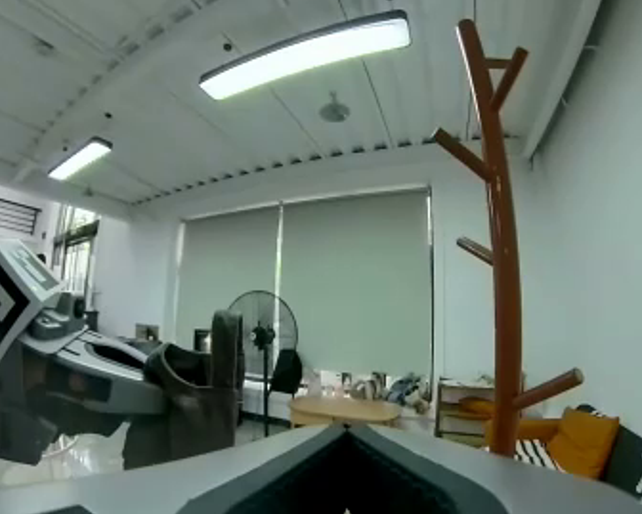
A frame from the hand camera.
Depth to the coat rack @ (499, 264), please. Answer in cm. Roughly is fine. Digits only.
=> 25
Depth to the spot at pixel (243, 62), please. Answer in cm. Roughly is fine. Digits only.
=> 122
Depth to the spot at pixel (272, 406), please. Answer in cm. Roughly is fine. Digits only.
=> 249
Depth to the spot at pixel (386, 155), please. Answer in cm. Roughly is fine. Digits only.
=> 249
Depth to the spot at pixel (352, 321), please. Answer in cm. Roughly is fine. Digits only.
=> 247
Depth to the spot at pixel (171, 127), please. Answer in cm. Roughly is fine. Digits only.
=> 220
